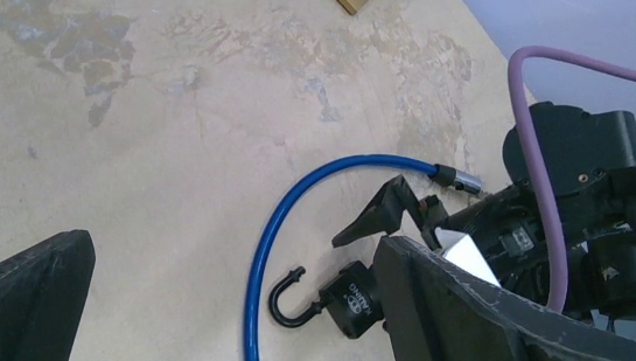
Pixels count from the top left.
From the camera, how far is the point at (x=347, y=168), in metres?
0.540m.
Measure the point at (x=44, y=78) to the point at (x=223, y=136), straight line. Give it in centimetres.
16.4cm.
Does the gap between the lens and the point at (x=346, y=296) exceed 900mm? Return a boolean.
False
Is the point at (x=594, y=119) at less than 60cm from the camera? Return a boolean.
True
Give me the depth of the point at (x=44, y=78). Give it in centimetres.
39.1cm.
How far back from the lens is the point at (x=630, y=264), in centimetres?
33.7cm.
